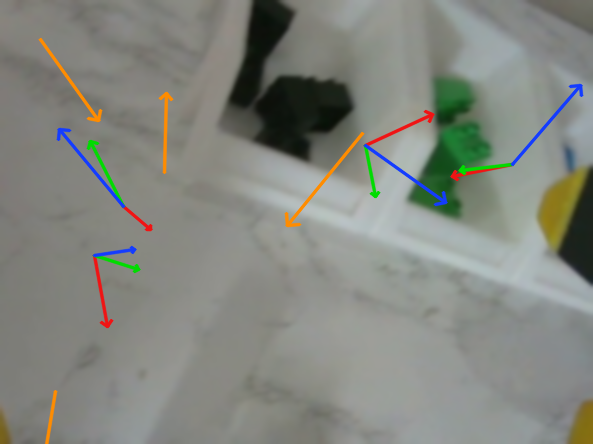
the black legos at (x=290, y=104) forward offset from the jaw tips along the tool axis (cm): 27.0
